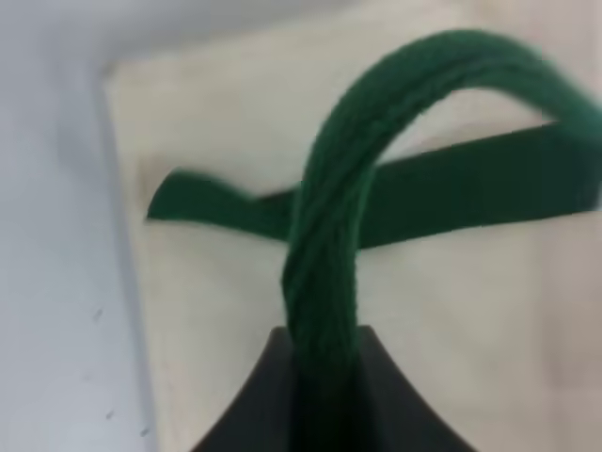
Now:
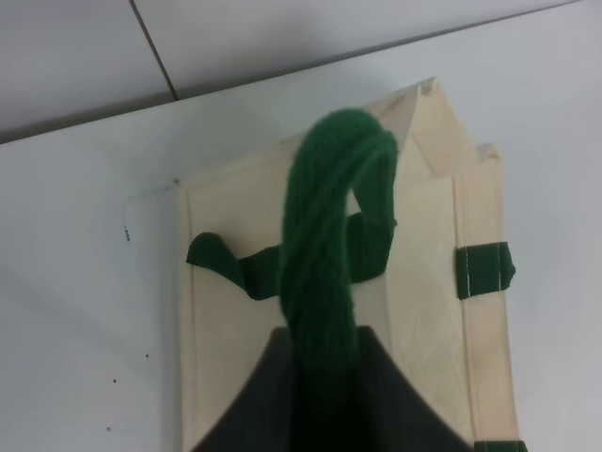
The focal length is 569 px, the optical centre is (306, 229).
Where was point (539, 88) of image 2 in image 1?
out of view
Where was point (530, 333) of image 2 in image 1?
out of view
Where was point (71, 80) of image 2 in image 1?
out of view
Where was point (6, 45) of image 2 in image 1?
out of view
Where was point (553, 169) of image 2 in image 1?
out of view
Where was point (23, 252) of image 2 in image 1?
out of view
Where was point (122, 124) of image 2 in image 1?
out of view
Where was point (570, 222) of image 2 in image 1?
out of view
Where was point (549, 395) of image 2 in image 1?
out of view
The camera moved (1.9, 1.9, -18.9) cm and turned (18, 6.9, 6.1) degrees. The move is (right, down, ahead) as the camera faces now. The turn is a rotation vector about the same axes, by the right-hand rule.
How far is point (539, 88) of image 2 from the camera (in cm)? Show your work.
Match in image 1: out of view, so can't triangulate
Depth ≈ 54.9 cm
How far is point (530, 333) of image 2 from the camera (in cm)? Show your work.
Match in image 1: out of view, so can't triangulate
Depth ≈ 49.3 cm
